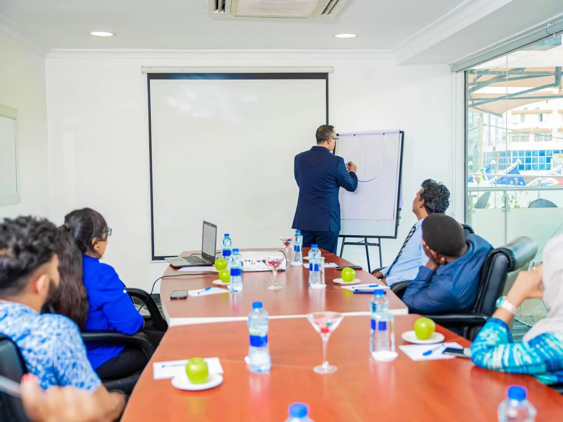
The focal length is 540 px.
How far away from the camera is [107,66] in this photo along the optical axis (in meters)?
5.77

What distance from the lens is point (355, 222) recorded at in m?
5.70

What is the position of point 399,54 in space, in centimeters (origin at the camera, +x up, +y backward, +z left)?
(167, -578, -126)

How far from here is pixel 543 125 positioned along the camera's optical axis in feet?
14.6

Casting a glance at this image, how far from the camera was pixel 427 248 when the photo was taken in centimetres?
267

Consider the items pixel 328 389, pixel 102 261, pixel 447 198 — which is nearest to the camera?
pixel 328 389

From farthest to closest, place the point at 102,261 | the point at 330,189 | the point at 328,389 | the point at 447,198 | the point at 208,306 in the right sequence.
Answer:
the point at 102,261 > the point at 330,189 > the point at 447,198 > the point at 208,306 > the point at 328,389

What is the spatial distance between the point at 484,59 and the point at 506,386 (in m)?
4.54

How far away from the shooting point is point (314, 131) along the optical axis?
5956mm

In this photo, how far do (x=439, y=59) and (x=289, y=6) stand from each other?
2368mm

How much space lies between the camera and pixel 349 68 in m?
5.93

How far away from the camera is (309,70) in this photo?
586 centimetres

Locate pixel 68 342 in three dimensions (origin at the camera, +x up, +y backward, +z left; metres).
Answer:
(-0.34, -1.41, 0.55)

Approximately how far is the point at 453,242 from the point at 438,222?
0.12 meters

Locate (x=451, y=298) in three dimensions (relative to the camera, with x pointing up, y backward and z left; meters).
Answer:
(-0.42, -2.57, -0.81)

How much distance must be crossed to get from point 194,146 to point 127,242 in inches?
49.9

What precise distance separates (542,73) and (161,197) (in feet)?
12.7

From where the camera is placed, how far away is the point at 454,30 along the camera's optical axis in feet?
14.8

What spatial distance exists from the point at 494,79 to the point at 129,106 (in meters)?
3.76

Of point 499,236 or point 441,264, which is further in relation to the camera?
point 499,236

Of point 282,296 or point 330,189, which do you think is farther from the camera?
point 330,189

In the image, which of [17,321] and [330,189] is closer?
[17,321]

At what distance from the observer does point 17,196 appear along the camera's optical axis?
495 cm
